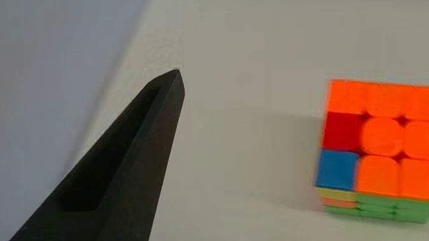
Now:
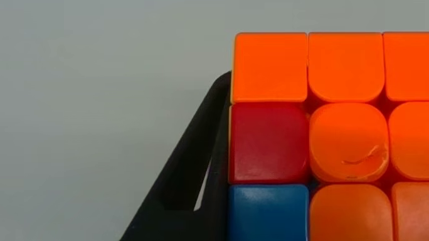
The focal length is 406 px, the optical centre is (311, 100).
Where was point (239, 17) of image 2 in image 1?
[307, 74]
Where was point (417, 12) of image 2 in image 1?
[422, 77]
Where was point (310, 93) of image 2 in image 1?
[364, 111]
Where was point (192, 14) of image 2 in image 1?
[276, 71]
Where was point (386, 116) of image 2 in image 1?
[403, 126]
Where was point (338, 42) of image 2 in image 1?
[379, 87]
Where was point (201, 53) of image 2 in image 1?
[281, 96]
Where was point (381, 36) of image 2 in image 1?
[402, 85]
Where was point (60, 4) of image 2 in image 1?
[185, 60]
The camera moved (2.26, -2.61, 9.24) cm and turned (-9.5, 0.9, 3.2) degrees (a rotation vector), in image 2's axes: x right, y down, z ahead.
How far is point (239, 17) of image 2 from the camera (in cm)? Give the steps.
Same point in image 1: (307, 74)
Lens distortion: small
With the camera's turn undone = (307, 74) rotated by (9.5, -0.9, -3.2) degrees = (297, 6)
Disparity in x = 297 - 239 = 58 px
Pixels from centre = 297 - 311 = -14 px
Depth = (focal length * move right - pixels from centre * move ahead) / disparity = (406 * 2.26 - (-14) * 9.24) / 58 = (917.56 - (-129.36)) / 58 = 1046.92 / 58 = 18.1 cm
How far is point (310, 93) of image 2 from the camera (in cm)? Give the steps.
Same point in image 1: (364, 111)
Lens distortion: small
With the camera's turn undone = (364, 111) rotated by (9.5, -0.9, -3.2) degrees = (357, 41)
Disparity in y = 41 - 93 = -52 px
Pixels from centre = 41 - 100 = -59 px
Depth = (focal length * move down - pixels from centre * move ahead) / disparity = (406 * (-2.61) - (-59) * 9.24) / (-52) = (-1059.66 - (-545.16)) / (-52) = -514.5 / (-52) = 9.9 cm
